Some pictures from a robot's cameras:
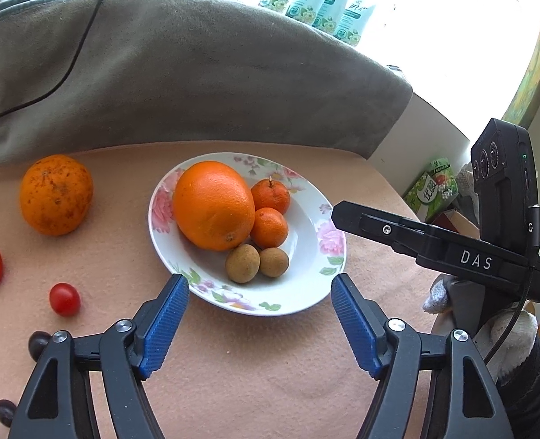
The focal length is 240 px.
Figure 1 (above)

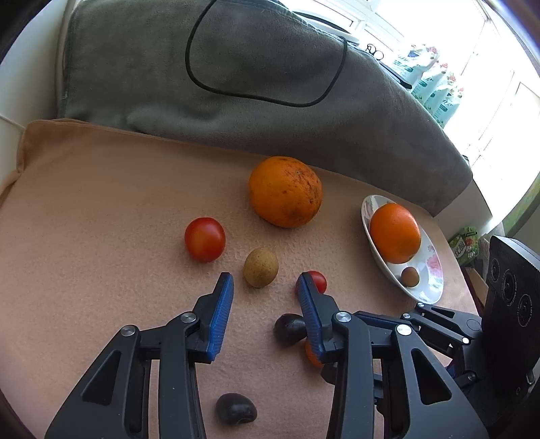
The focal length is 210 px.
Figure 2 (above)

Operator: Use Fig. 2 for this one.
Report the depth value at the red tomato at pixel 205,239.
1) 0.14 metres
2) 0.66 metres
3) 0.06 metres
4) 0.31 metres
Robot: 1
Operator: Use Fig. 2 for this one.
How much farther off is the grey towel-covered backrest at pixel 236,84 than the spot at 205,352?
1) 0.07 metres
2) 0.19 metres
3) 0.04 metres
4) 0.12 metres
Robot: 4
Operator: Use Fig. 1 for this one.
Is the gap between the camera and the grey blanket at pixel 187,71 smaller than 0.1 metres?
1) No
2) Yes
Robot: 1
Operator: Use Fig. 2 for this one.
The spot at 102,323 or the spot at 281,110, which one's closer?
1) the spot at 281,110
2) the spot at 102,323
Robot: 2
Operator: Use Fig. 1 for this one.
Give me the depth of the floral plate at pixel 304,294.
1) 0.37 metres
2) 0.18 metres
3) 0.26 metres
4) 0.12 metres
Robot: 2
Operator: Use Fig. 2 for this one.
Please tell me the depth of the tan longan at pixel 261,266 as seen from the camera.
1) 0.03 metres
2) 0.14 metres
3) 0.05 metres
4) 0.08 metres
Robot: 2
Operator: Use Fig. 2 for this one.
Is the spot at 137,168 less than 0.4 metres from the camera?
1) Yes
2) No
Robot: 1
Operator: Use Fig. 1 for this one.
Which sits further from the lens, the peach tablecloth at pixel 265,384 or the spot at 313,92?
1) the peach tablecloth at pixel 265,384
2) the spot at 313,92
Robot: 2
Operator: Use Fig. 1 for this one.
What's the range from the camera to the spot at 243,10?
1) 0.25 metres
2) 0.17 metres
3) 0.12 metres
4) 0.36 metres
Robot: 2
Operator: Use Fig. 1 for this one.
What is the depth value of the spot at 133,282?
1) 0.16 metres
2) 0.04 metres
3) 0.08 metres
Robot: 1
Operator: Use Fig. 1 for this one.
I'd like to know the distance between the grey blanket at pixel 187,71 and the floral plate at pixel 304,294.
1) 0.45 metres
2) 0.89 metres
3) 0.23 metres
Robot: 3
